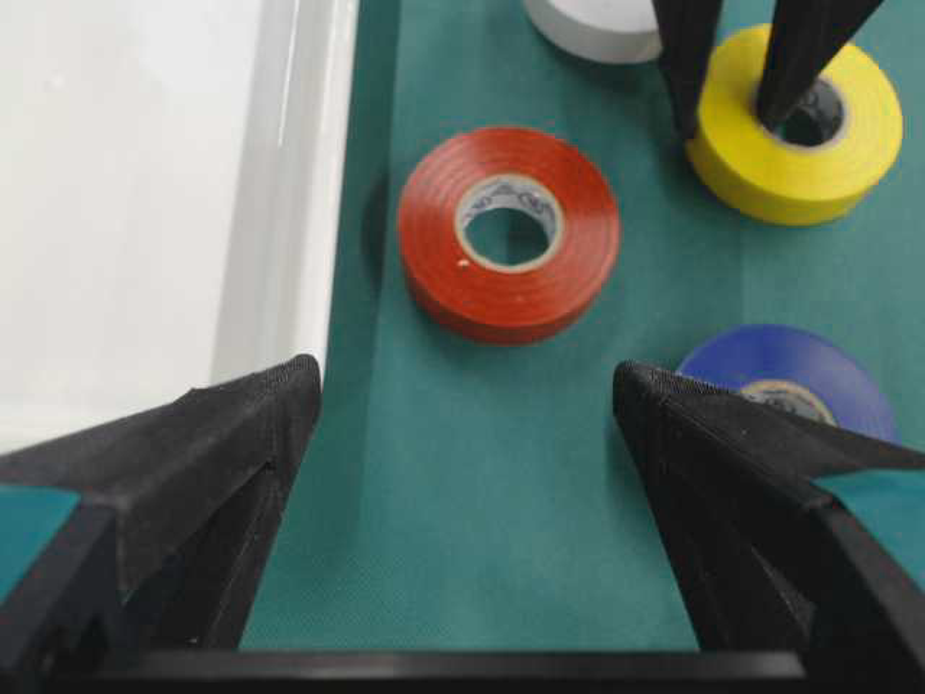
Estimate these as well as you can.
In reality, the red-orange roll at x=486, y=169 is 73 millimetres wide.
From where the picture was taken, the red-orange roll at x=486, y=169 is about 314 millimetres away.
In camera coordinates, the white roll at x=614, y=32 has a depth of 336 millimetres.
